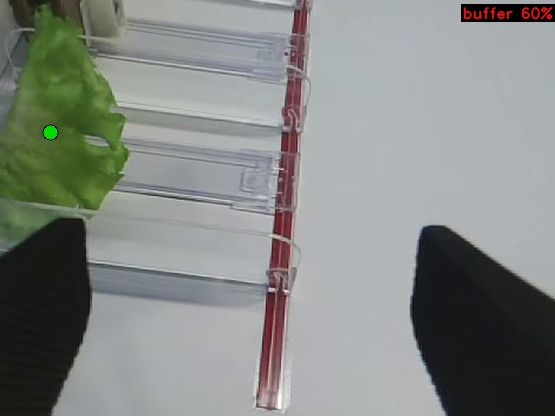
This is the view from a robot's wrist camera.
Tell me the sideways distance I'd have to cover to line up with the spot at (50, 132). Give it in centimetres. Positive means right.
-9.8

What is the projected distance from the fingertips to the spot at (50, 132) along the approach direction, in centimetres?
15.1

